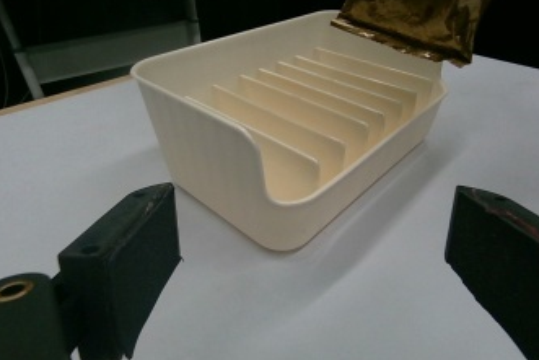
Width-wise, the cream ribbed plastic tray comes in at 23.6 cm.
